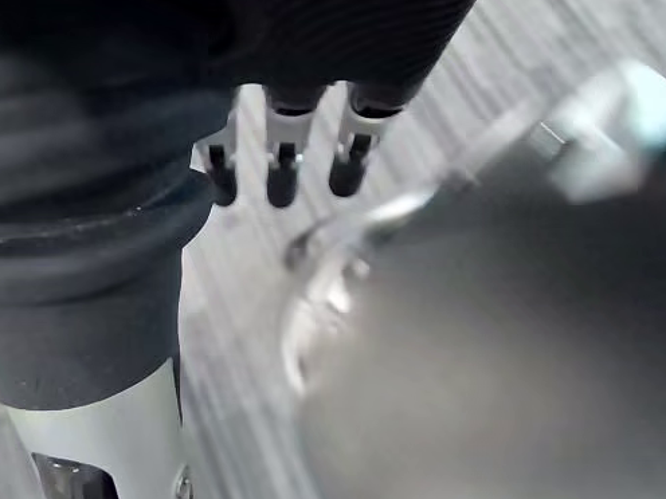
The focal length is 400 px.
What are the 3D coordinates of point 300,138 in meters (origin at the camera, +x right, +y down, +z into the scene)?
(-0.013, -0.042, 0.153)

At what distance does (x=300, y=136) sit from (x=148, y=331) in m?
0.110

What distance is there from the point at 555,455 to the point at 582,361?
0.048 m

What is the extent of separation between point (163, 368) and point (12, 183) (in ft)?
0.121

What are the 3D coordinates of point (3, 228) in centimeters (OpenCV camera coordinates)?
(-3.7, -0.2, 4.2)

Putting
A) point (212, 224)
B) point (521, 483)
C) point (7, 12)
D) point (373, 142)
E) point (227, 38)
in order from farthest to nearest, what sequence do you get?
point (212, 224) → point (521, 483) → point (373, 142) → point (227, 38) → point (7, 12)

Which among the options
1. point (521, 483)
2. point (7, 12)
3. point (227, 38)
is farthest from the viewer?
point (521, 483)

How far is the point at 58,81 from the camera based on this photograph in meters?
0.037

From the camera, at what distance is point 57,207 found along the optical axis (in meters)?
0.042

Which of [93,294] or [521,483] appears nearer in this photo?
[93,294]

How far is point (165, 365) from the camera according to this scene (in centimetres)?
6.4

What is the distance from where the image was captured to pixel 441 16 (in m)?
0.074

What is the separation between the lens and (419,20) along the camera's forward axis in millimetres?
68

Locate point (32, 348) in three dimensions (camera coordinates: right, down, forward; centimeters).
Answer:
(-4.0, 1.3, 5.0)

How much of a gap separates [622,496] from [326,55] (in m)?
0.231

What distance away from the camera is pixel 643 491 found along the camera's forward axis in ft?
0.638

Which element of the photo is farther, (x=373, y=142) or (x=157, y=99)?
(x=373, y=142)

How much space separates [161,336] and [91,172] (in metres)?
0.029

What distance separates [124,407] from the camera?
58 mm

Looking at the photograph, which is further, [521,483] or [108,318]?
[521,483]

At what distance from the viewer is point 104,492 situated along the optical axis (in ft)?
0.195

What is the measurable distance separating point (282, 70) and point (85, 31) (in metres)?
0.042

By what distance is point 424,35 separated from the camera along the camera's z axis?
0.076 m
